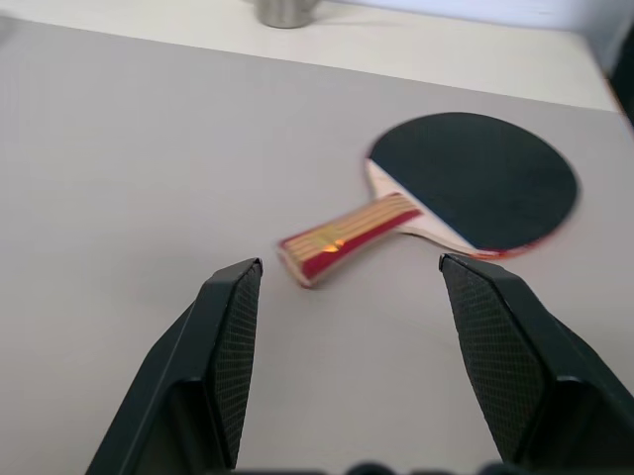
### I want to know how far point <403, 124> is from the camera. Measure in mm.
355 mm

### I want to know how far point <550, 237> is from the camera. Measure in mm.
274 mm

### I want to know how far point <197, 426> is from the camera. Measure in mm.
64 mm

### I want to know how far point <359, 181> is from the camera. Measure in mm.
319 mm

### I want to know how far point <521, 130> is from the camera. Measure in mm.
358 mm

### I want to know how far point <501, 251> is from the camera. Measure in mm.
256 mm

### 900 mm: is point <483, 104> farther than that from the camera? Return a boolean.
False

